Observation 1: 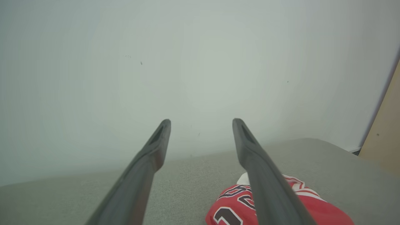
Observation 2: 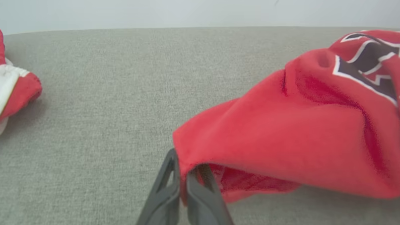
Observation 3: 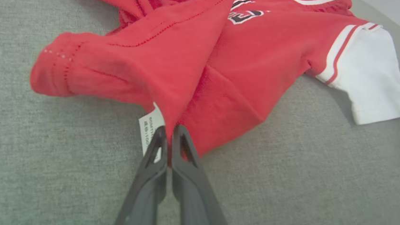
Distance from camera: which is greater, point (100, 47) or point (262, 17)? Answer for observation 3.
Point (262, 17)
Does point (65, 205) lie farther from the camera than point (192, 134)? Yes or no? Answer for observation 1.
No
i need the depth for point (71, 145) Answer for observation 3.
About 116mm
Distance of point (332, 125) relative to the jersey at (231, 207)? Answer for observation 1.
About 953mm
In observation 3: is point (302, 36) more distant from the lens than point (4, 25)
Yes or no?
Yes
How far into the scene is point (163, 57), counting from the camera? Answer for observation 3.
About 129mm
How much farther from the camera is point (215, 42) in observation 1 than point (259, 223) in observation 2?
351mm
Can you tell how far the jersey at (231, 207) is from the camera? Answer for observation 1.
About 197mm
